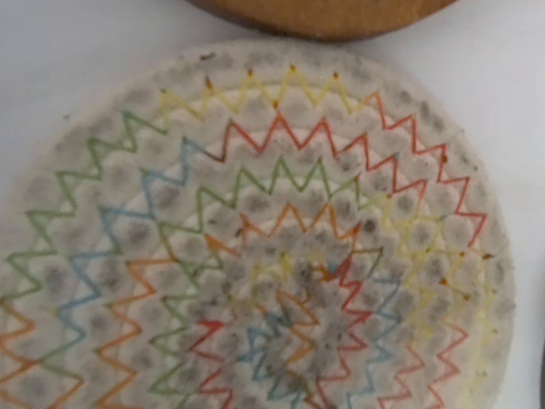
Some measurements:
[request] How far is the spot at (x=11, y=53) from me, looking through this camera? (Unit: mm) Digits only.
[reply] 102
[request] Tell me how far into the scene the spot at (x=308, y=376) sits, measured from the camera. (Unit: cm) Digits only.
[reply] 10.5
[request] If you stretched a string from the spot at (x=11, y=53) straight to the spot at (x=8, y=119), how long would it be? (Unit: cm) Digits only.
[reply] 1.1
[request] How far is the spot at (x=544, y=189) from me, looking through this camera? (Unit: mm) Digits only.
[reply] 118
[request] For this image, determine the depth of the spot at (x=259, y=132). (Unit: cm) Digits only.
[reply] 9.9
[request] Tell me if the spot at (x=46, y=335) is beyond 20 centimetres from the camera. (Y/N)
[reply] N
